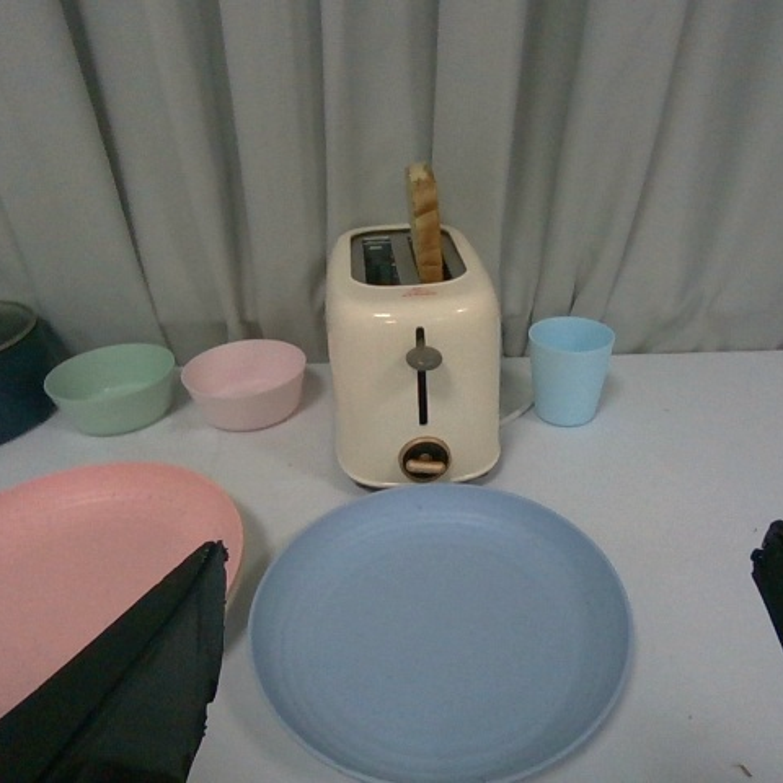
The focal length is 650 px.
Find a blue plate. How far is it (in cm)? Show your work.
Pixel: (441, 627)
Opposite edges: (250, 633), (630, 633)
Size in the image = 630 − 250 = 380 px
Physical size ≈ 22.0 cm
Depth = focal length × physical size / size in the image = 650 × 22.0 / 380 = 37.6 cm
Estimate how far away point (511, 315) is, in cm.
68.3
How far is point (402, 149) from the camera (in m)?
0.583
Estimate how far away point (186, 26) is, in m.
0.519
